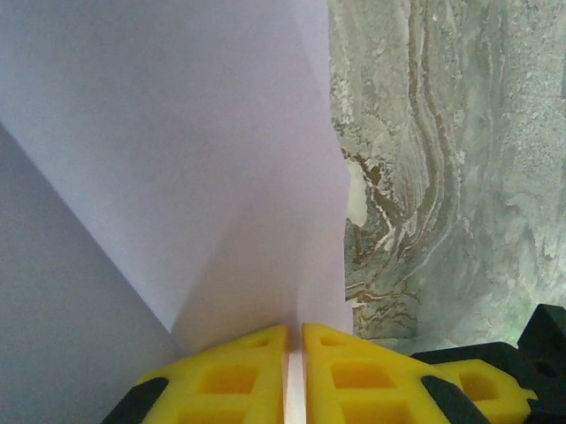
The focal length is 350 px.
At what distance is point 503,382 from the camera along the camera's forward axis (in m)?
0.110

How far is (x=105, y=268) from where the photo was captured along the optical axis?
0.060 metres

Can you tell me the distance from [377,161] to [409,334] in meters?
0.082

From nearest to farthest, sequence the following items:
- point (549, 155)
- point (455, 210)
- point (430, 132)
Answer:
1. point (430, 132)
2. point (455, 210)
3. point (549, 155)

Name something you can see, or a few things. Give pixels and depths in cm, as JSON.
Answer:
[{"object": "paper", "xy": [177, 160], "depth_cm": 6.2}]

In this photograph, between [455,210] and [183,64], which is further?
[455,210]

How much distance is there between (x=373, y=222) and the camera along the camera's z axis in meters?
0.102

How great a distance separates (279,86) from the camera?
0.227 feet

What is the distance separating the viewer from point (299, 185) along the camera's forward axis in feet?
0.259

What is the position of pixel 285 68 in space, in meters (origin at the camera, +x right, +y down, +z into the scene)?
(0.000, -0.029, 0.069)

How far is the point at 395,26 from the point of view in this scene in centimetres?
8.4

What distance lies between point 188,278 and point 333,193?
0.040 metres

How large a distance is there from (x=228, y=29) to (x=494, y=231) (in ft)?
0.500

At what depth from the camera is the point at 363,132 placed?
3.47 inches

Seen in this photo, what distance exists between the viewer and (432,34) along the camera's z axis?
0.093 m

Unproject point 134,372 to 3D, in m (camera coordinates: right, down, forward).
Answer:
(-0.030, 0.032, 0.069)

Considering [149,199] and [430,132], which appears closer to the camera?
[149,199]

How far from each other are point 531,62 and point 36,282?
169mm
